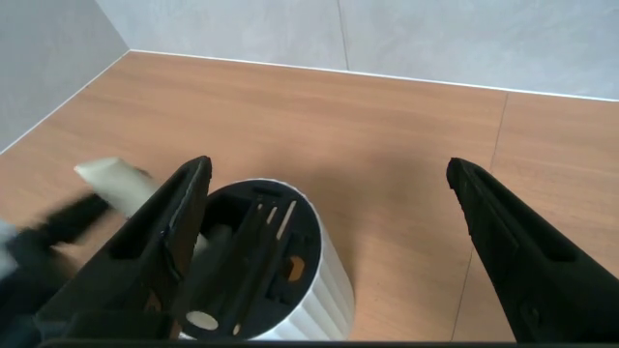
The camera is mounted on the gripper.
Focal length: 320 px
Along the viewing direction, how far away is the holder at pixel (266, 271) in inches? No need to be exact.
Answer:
10
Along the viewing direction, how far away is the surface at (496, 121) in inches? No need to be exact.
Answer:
21
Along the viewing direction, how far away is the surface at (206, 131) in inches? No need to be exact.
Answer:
28
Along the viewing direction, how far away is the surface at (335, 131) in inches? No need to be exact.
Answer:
24
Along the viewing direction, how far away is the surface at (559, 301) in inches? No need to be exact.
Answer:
3
